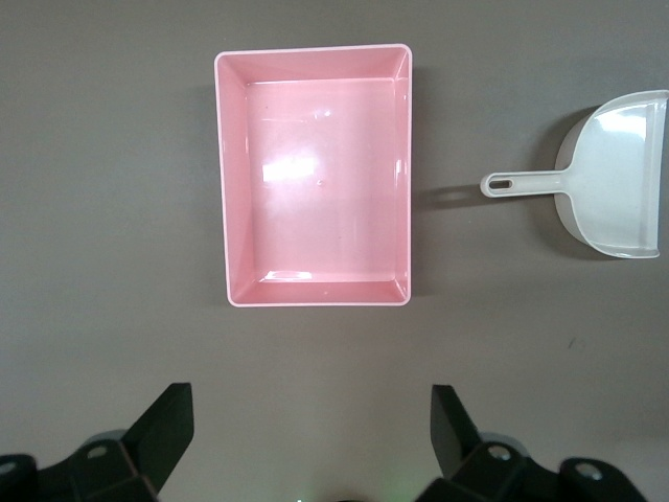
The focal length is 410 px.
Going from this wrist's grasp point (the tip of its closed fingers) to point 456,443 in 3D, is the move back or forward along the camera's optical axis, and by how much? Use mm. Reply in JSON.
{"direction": "back", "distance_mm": 47}

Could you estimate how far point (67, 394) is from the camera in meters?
0.664

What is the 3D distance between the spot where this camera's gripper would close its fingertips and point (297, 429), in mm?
545

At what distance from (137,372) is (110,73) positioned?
463 millimetres

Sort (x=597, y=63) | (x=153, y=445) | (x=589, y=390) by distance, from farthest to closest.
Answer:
(x=589, y=390), (x=597, y=63), (x=153, y=445)

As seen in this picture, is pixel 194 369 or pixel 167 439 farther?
pixel 194 369

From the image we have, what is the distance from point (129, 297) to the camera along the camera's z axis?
2.091 feet

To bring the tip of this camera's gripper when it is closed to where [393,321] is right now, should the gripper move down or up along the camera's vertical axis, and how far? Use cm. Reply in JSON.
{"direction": "down", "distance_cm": 4.0}

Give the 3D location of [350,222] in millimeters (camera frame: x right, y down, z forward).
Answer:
(19, -50, 611)

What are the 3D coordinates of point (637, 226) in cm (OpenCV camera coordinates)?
(44.3, -4.3, 59.5)

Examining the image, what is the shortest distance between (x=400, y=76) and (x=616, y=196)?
363 mm

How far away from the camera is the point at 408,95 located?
0.495 metres

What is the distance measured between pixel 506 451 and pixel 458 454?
0.060 ft

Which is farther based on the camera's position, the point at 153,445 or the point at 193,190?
the point at 193,190

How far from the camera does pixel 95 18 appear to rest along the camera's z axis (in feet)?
1.908

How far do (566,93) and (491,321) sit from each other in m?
0.350

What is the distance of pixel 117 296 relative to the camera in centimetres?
63.8

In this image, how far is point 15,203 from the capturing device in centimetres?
62.2

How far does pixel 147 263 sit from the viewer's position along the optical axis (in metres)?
0.629

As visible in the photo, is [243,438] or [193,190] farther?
[243,438]

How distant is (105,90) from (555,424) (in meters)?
0.866

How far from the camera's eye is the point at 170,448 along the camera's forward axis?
0.434 feet

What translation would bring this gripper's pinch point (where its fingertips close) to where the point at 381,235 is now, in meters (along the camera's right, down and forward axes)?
(0.075, -0.092, 0.448)

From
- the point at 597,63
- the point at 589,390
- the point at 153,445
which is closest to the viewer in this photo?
the point at 153,445

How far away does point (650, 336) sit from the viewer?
0.620 metres

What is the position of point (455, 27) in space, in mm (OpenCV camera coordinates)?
(166, -322, 569)

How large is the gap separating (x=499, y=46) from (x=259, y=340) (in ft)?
1.841
